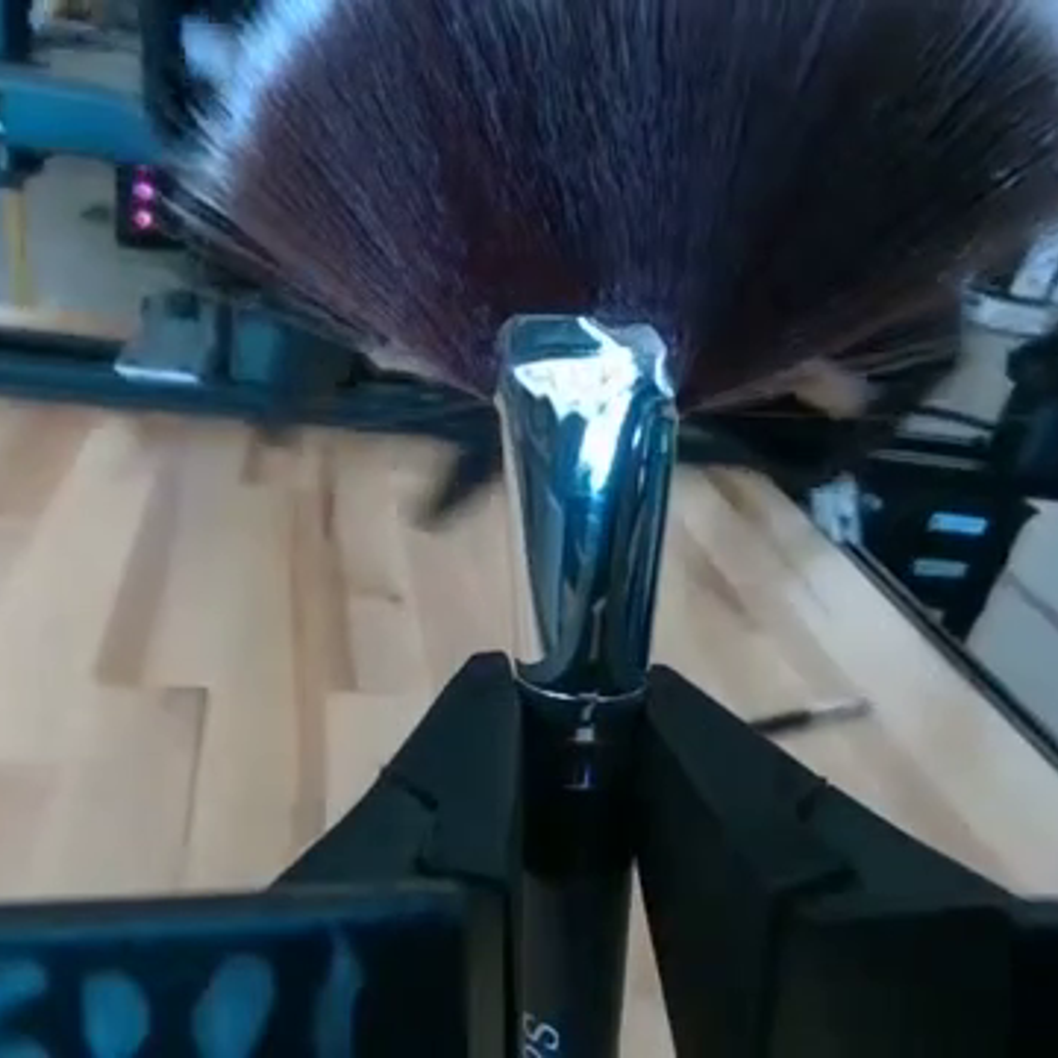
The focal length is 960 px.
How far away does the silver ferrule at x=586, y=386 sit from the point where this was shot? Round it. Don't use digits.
Eight centimetres.

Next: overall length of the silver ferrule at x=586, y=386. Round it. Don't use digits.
Four centimetres.

